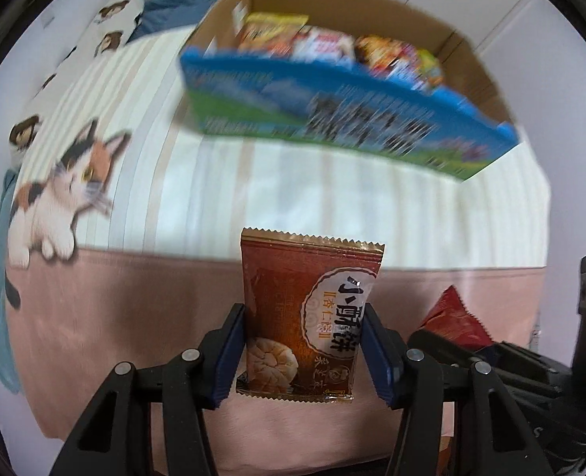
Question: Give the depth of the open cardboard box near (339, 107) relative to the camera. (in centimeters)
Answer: The camera is 19.8 centimeters from the open cardboard box near (339, 107).

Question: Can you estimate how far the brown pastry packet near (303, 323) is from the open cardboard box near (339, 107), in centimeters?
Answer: It comes to 18.8 centimeters.

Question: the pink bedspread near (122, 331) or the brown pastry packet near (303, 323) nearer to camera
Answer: The brown pastry packet is closer to the camera.

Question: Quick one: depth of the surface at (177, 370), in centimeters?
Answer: Looks like 6.5 centimeters.

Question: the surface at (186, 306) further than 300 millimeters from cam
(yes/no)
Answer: no

